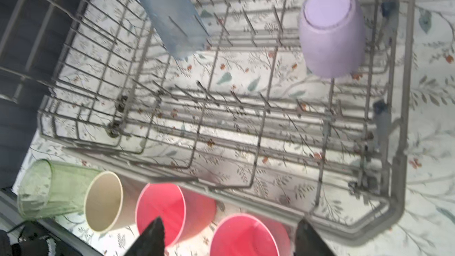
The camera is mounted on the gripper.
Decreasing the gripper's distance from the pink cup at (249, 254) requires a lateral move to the right.
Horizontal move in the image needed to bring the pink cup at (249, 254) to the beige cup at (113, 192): left.
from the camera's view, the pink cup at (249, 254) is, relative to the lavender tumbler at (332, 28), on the left.
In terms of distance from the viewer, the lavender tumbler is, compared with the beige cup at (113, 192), closer.
